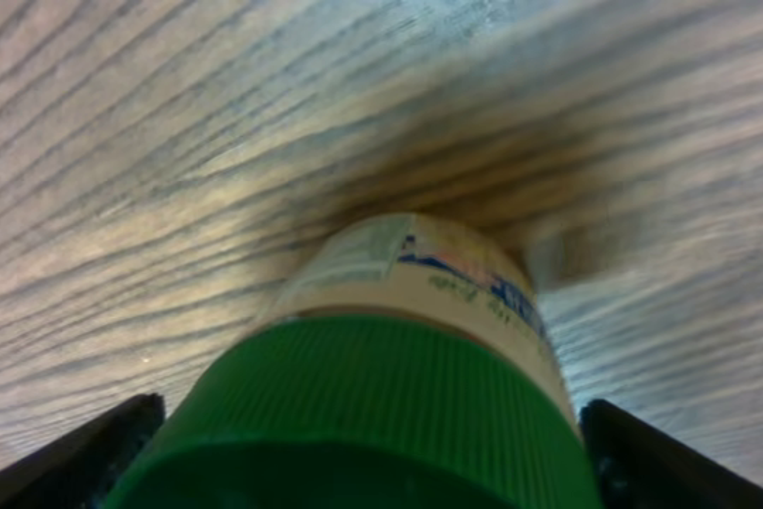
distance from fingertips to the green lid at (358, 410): 1.7 inches
